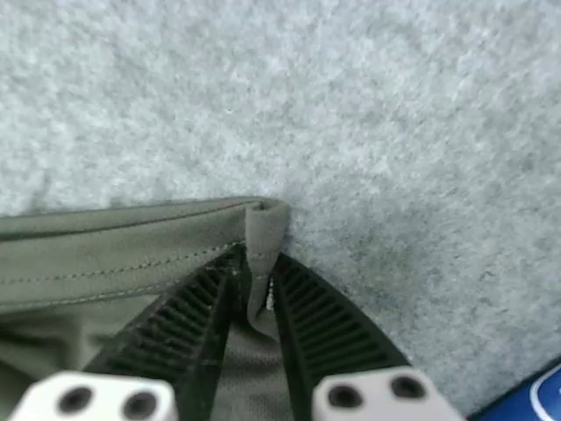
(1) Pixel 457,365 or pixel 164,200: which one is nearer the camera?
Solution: pixel 164,200
